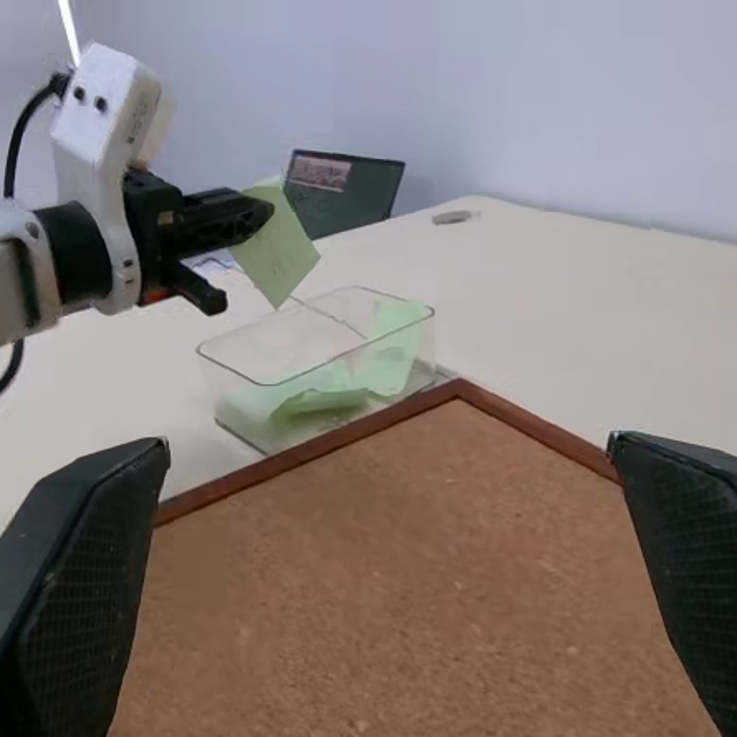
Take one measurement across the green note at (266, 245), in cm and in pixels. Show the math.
Actual size ≈ 4.5 cm
Opposite edges: (237, 261), (301, 227)
Apparent size = √((301 − 237)² + (261 − 227)²) = 72 px
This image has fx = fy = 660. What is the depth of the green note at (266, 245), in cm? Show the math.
Depth = focal length × actual size ÷ apparent size = 660 × 4.5 ÷ 72 = 41.2 cm
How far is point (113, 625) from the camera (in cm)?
7.6
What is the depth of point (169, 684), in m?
0.255
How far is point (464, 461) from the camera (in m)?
0.365
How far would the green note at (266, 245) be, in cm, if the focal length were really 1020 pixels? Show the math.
Depth = focal length × actual size ÷ apparent size = 1020 × 4.5 ÷ 72 = 63.8 cm
